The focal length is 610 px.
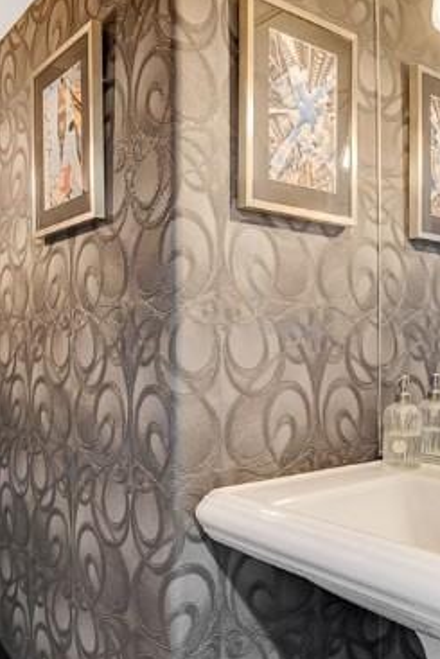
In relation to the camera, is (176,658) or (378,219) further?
(378,219)

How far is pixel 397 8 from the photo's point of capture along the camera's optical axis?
5.18ft

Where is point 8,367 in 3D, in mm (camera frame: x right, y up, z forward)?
(-691, -122, 1934)

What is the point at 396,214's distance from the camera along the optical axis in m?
1.57

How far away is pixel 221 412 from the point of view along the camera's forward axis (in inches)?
48.5

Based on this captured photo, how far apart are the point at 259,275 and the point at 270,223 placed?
0.39 feet

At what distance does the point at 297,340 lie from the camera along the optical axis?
4.48 ft

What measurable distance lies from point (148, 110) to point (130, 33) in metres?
0.21

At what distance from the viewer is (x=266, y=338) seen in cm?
131

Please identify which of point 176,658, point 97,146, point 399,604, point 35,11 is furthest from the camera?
point 35,11

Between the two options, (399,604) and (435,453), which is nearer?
(399,604)

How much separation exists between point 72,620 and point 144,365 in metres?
0.76

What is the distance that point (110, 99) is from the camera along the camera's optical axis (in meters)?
1.40

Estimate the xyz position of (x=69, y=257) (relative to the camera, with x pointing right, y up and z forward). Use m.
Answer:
(-0.40, 0.19, 1.57)

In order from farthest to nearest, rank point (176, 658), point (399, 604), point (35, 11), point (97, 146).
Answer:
1. point (35, 11)
2. point (97, 146)
3. point (176, 658)
4. point (399, 604)

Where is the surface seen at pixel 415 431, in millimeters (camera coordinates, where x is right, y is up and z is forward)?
(453, -241, 1481)

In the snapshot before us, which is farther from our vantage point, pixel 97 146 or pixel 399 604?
pixel 97 146

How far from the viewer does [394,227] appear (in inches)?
61.5

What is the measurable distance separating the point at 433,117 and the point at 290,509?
1009mm

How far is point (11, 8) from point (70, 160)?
0.67 metres

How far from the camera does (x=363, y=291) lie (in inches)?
59.2

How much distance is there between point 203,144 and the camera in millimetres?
1218

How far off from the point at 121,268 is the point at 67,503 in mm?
653
